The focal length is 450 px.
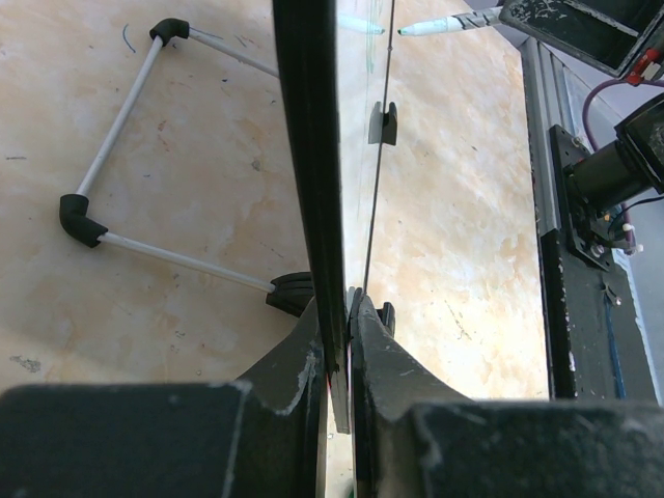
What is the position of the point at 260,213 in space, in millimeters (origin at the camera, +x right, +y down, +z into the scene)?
(-40, -20, 256)

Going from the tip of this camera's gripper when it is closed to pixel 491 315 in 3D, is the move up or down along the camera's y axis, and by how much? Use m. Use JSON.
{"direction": "down", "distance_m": 0.030}

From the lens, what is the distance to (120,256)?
203 millimetres

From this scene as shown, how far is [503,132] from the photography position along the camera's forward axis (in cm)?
47.6

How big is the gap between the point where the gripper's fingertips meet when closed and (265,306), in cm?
9.1

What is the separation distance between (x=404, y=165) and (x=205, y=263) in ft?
0.623

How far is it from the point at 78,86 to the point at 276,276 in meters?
0.140

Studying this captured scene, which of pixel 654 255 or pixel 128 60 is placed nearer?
pixel 128 60

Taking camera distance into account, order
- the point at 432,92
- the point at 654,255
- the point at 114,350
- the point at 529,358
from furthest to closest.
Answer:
1. the point at 654,255
2. the point at 432,92
3. the point at 529,358
4. the point at 114,350

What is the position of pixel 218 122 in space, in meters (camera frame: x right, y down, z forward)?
(-0.067, -0.075, 0.267)

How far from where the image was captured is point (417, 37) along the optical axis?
463 mm

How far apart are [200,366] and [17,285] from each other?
0.080m

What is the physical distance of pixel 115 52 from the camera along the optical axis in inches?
9.80

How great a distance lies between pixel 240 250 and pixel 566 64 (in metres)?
0.682

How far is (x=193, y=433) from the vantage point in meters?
0.033

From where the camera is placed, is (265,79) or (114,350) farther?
(265,79)

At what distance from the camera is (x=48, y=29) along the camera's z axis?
0.761 feet

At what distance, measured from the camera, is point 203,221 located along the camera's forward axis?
23.4cm

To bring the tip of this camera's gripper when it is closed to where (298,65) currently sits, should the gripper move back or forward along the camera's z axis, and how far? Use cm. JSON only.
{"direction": "back", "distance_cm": 9.9}

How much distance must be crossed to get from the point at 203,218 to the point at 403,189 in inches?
6.34

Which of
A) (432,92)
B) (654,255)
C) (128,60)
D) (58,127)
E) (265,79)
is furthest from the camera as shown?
(654,255)

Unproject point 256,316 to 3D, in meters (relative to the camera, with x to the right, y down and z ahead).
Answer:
(-0.038, 0.034, 0.226)

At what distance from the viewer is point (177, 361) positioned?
0.646 feet

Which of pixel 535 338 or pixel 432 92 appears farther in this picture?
pixel 432 92

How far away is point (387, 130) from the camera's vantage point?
1.090 ft

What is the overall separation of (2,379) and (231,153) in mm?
156

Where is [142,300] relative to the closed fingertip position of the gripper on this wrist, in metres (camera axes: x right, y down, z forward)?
(-0.086, 0.004, 0.051)
